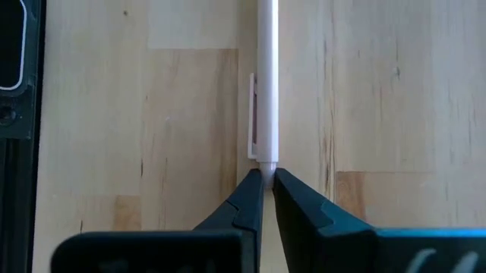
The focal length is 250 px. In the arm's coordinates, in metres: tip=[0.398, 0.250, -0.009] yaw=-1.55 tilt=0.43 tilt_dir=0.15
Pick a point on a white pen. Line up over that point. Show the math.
White pen: pixel (263, 84)
Going straight down, the gripper lands at: (270, 179)
Error right in the image ≈ -0.003 m
Error up in the image ≈ 0.041 m
Image right, in the arm's axes = (cos(yaw), sin(yaw)) = (cos(-1.55), sin(-1.55)) = (0.021, -1.000)
Image up, in the arm's axes = (-sin(yaw), cos(yaw)) = (1.000, 0.021)
Move = error right × image right + error up × image up = -0.003 × (0.021, -1.000) + 0.041 × (1.000, 0.021) = (0.041, 0.004) m
Goal = tip + move = (0.398, 0.250) + (0.041, 0.004) = (0.439, 0.254) m
Length of the move = √(0.041² + 0.004²) = 0.041 m
Already lined up (within 0.02 m)? 0.041 ≥ 0.02, so no
